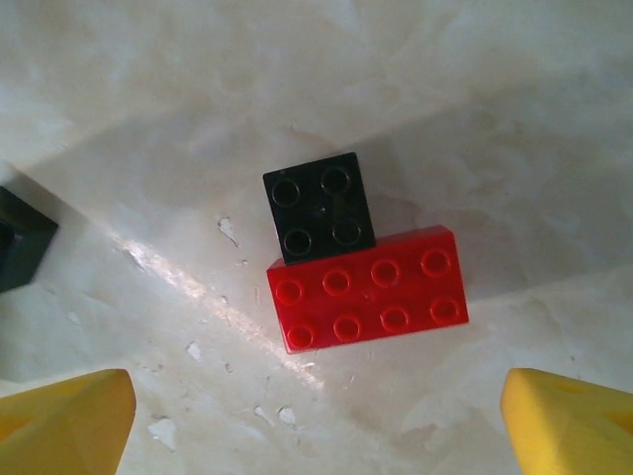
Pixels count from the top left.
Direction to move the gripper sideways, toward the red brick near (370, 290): right.
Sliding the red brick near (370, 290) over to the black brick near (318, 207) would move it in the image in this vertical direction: up.
